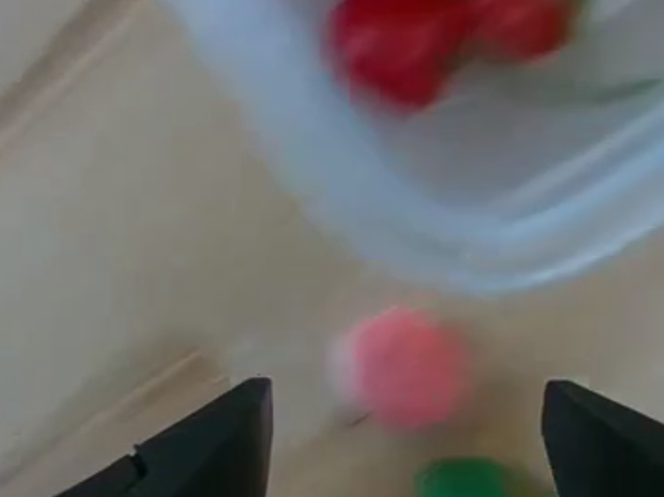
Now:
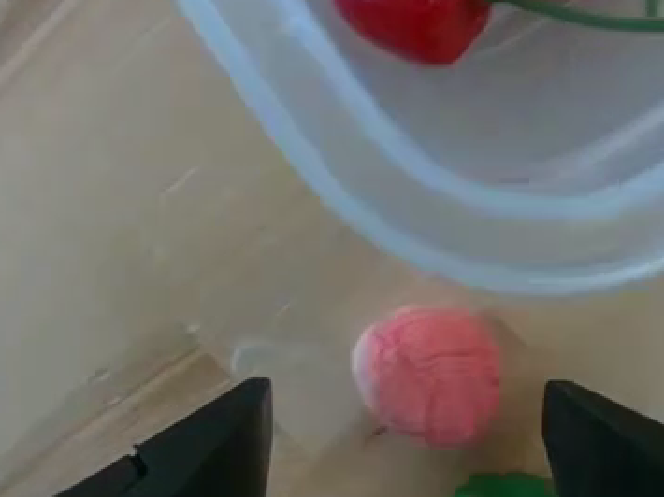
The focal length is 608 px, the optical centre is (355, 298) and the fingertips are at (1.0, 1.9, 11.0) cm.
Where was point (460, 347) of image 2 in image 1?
[428, 345]
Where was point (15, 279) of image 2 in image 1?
[33, 286]
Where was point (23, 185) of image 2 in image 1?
[46, 203]
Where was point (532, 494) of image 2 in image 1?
[491, 476]
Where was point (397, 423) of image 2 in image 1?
[374, 413]
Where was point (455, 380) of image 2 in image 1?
[424, 375]
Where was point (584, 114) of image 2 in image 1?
[531, 157]
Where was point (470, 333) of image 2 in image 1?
[437, 334]
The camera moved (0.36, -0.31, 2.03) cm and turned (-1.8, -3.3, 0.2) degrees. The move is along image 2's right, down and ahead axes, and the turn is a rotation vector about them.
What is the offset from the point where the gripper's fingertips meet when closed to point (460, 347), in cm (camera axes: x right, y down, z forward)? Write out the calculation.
In image 1: (428, 345)
Lens distortion: small
Corrected for the turn = (428, 345) rotated by (1.8, 3.3, -0.2) degrees = (464, 326)
Parallax in y = 326 − 347 = -21 px
Pixels from centre = 326 − 298 = 28 px
Depth = (focal length × move down − pixels from centre × move ahead) ÷ parallax = (608 × (-0.31) − 28 × 2.03) ÷ (-21) = (-188.48 − 56.84) ÷ (-21) = -245.32 ÷ (-21) = 11.7 cm
Right of the camera = (x − centre x) × depth ÷ focal length = (460 − 355) × 11.7 ÷ 608 = 2.0 cm
Down from the camera = (y − centre y) × depth ÷ focal length = (347 − 298) × 11.7 ÷ 608 = 0.9 cm
Offset = (right, down, depth) − fingertips = (2.0, 0.9, 11.7) − (1.0, 1.9, 11.0) = (1.0, -1.0, 0.7) cm
Between the fingers? maybe
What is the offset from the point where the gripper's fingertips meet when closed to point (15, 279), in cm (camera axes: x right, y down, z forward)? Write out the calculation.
In image 1: (33, 286)
Lens distortion: small
Corrected for the turn = (33, 286) rotated by (1.8, 3.3, -0.2) degrees = (76, 269)
Parallax in x = 76 − 15 = 61 px
Pixels from centre = 76 − 355 = -279 px
Depth = (focal length × move right − pixels from centre × move ahead) ÷ parallax = (608 × 0.36 − (-279) × 2.03) ÷ 61 = (218.88 − (-566.37)) ÷ 61 = 785.25 ÷ 61 = 12.9 cm
Right of the camera = (x − centre x) × depth ÷ focal length = (15 − 355) × 12.9 ÷ 608 = -7.2 cm
Down from the camera = (y − centre y) × depth ÷ focal length = (279 − 298) × 12.9 ÷ 608 = -0.4 cm
Offset = (right, down, depth) − fingertips = (-7.2, -0.4, 12.9) − (1.0, 1.9, 11.0) = (-8.2, -2.3, 1.9) cm
Between the fingers? no
